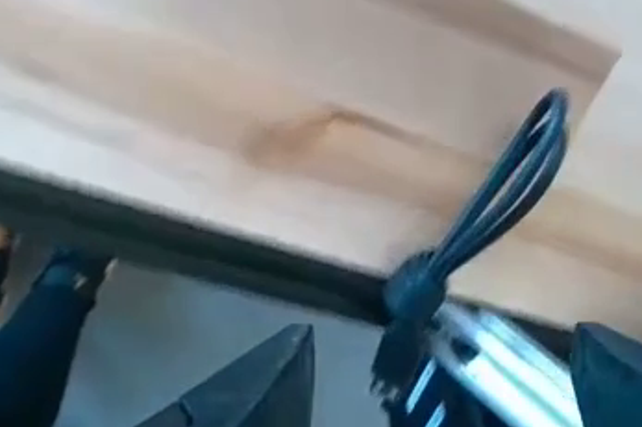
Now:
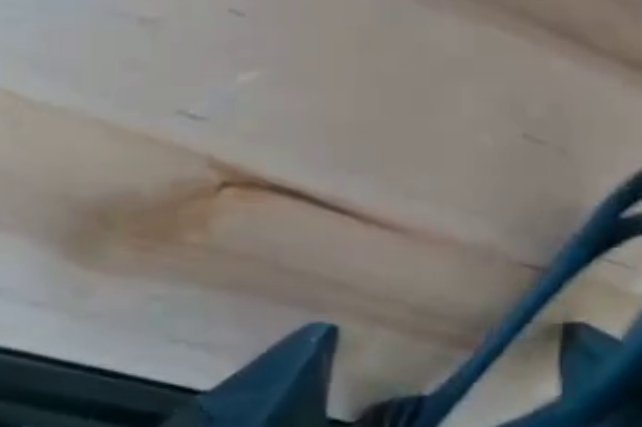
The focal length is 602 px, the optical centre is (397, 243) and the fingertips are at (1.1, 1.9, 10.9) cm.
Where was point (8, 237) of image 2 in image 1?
[217, 151]
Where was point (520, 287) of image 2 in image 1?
[485, 176]
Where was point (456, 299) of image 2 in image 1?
[452, 185]
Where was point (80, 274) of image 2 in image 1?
[255, 172]
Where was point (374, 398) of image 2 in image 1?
[409, 254]
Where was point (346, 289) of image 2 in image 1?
[396, 180]
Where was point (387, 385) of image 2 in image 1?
[415, 242]
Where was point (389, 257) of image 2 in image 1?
[417, 159]
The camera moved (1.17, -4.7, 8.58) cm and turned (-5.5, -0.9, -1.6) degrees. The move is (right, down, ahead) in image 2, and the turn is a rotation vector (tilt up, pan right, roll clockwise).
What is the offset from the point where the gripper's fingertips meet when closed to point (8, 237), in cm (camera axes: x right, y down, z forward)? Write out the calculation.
Match in image 1: (217, 151)
Lens distortion: small
Without the rotation = (217, 151) rotated by (5.5, 0.9, 1.6) degrees = (227, 86)
Parallax in x = 227 − 8 = 219 px
Pixels from centre = 227 − 397 = -170 px
Depth = (focal length × move right − pixels from centre × move ahead) / parallax = (602 × 1.17 − (-170) × 8.58) / 219 = (704.34 − (-1458.6)) / 219 = 2162.94 / 219 = 9.9 cm
Right of the camera = (x − centre x) × depth / focal length = (8 − 397) × 9.9 / 602 = -6.4 cm
Down from the camera = (y − centre y) × depth / focal length = (237 − 243) × 9.9 / 602 = -0.1 cm
Offset = (right, down, depth) − fingertips = (-6.4, -0.1, 9.9) − (1.1, 1.9, 10.9) = (-7.5, -2.0, -1.0) cm
Would closing now pinch that exact spot? no
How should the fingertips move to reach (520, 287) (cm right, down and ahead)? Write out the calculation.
Match in image 1: (485, 176)
Lens distortion: small
Without the rotation = (485, 176) rotated by (5.5, 0.9, 1.6) degrees = (499, 119)
Parallax in y = 119 − 287 = -168 px
Pixels from centre = 119 − 243 = -124 px
Depth = (focal length × move down − pixels from centre × move ahead) / parallax = (602 × (-4.7) − (-124) × 8.58) / (-168) = (-2829.4 − (-1063.92)) / (-168) = -1765.48 / (-168) = 10.5 cm
Right of the camera = (x − centre x) × depth / focal length = (520 − 397) × 10.5 / 602 = 2.1 cm
Down from the camera = (y − centre y) × depth / focal length = (287 − 243) × 10.5 / 602 = 0.8 cm
Offset = (right, down, depth) − fingertips = (2.1, 0.8, 10.5) − (1.1, 1.9, 10.9) = (1.0, -1.1, -0.4) cm
Would closing now pinch that exact spot? maybe
